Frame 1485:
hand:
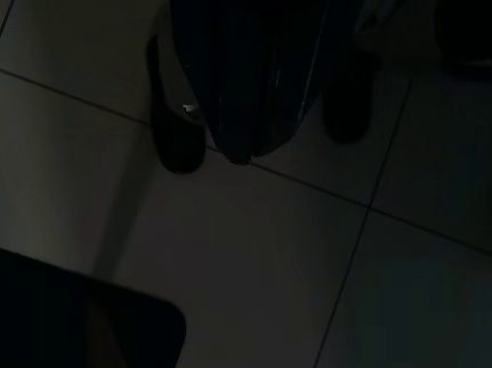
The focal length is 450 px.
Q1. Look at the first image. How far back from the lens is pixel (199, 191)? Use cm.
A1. 65.2 cm

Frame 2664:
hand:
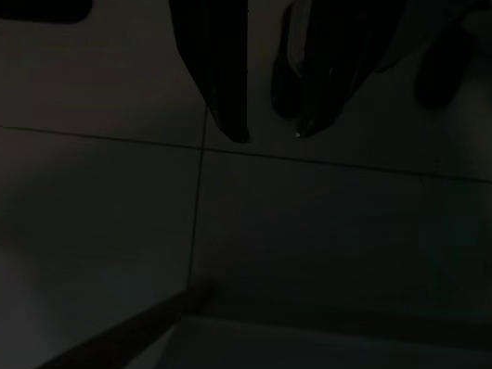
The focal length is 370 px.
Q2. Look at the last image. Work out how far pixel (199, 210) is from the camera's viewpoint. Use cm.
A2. 67.4 cm

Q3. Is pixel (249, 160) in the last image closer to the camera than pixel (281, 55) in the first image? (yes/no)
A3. No

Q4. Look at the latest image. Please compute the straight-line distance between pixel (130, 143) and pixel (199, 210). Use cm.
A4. 17.6 cm

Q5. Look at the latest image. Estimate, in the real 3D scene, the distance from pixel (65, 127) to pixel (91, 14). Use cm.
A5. 21.2 cm

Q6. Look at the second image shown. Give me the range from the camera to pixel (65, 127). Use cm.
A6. 67.8 cm

